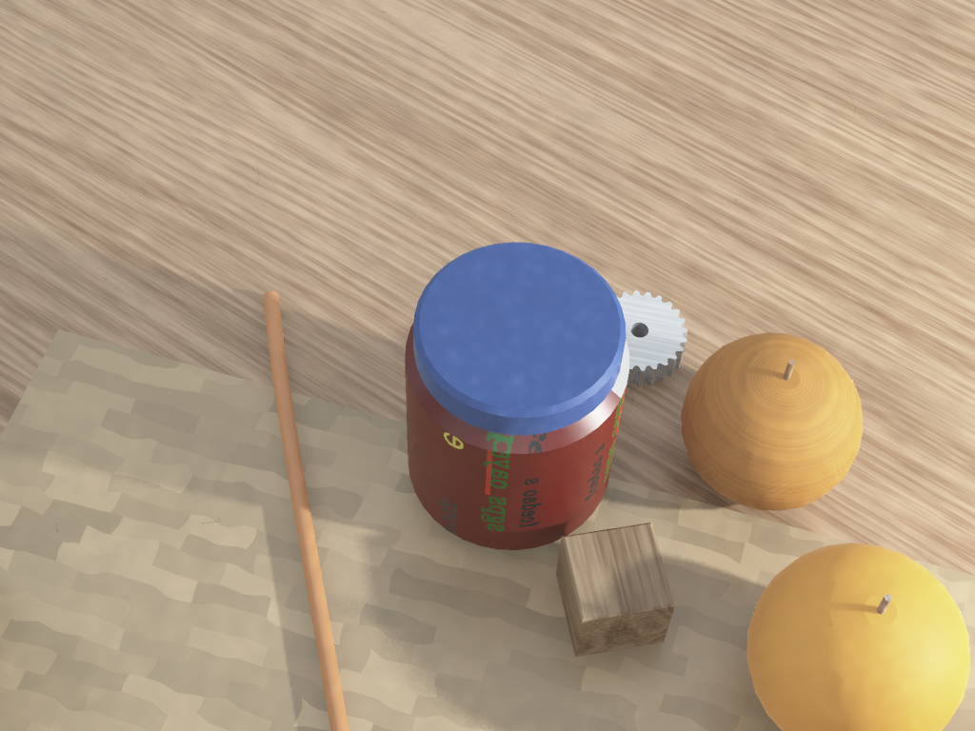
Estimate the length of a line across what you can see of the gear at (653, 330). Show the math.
Real span ≈ 3.7 cm
Opposite edges: (650, 292), (659, 381)
Apparent span = √((659 - 650)² + (381 - 292)²) = 89 px
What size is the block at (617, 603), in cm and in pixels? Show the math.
Real span ≈ 4.4 cm
Opposite edges: (605, 529), (625, 647)
Apparent span = √((625 - 605)² + (647 - 529)²) = 120 px
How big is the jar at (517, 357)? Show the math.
Real span ≈ 11.5 cm
Opposite edges: (517, 242), (517, 549)
Apparent span = 549 - 242 = 307 px
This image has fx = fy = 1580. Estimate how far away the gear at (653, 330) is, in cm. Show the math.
Distance = focal length × real span / apparent span = 1580 × 3.7 / 89 = 65.7 cm
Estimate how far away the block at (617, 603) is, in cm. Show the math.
Distance = focal length × real span / apparent span = 1580 × 4.4 / 120 = 57.9 cm
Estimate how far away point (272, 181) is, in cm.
68.2
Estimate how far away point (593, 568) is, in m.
0.549
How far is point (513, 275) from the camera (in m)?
0.537
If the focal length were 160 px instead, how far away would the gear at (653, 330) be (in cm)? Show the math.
Distance = focal length × real span / apparent span = 160 × 3.7 / 89 = 6.7 cm
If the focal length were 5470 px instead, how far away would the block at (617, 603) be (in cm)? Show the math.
Distance = focal length × real span / apparent span = 5470 × 4.4 / 120 = 200.6 cm
